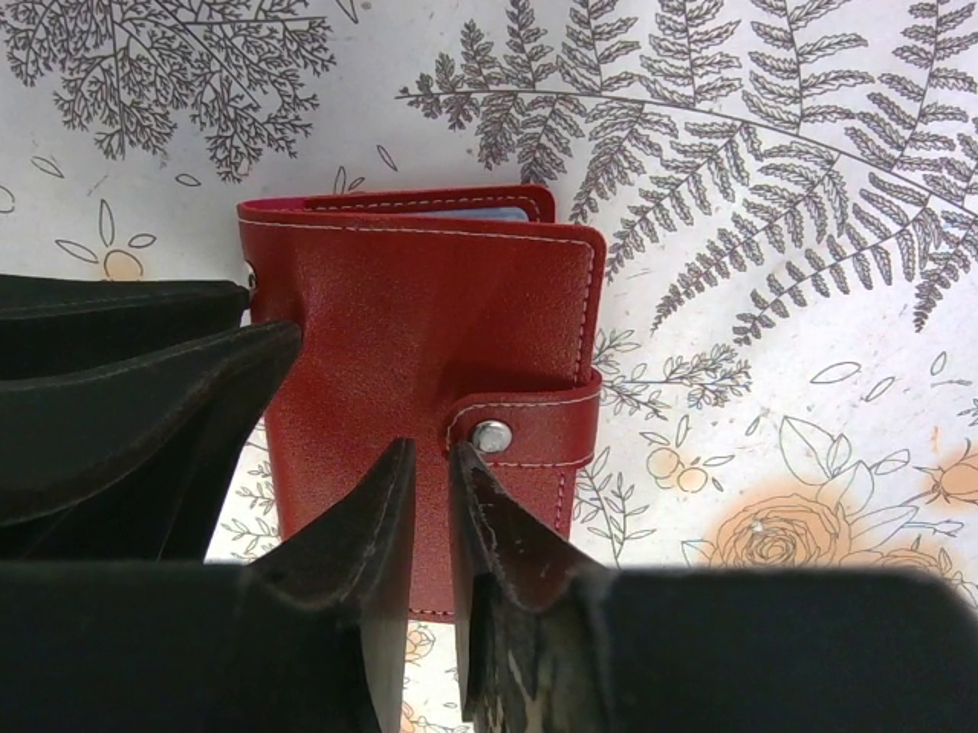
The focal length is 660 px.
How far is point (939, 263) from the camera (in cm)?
15.9
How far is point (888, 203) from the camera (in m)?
0.15
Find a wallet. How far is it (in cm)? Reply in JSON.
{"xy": [434, 283], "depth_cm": 14.4}
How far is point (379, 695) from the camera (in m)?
0.08
